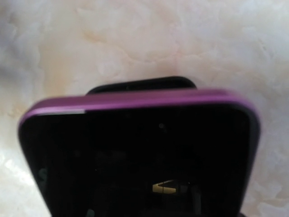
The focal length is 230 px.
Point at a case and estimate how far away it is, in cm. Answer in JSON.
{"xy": [140, 84], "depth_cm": 15.1}
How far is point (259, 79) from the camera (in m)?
0.158
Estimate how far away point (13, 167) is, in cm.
14.6
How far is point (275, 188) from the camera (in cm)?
15.1
